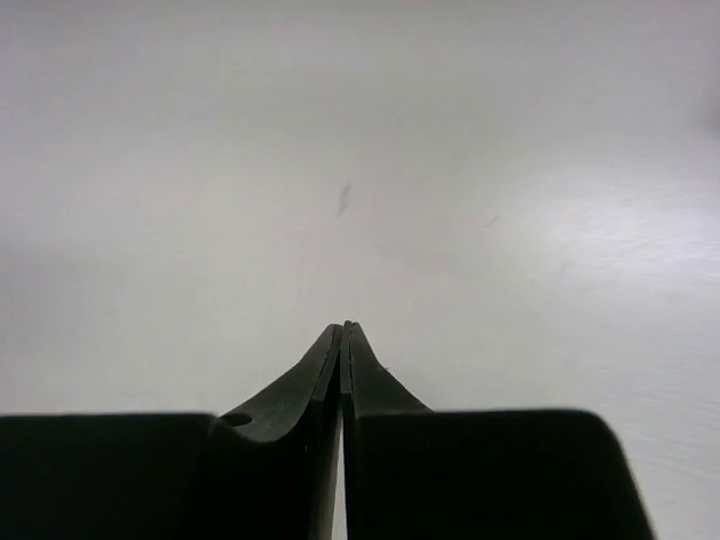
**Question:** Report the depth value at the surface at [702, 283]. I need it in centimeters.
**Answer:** 24.4 cm.

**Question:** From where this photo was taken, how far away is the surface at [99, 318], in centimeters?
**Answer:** 38.5 cm.

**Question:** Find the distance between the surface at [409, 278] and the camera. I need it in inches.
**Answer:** 11.7 in.

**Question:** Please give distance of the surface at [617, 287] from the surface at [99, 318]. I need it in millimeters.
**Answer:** 394 mm.

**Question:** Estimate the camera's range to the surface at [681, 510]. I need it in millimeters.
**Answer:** 238 mm.

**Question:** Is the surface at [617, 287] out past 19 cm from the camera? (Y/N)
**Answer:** Y.

